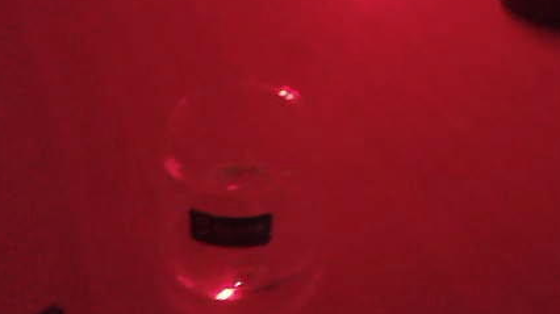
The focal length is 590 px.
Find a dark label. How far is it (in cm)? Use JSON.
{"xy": [213, 230], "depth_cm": 21.3}
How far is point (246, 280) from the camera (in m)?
0.234
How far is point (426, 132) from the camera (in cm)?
54.1
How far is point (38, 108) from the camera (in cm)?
52.3
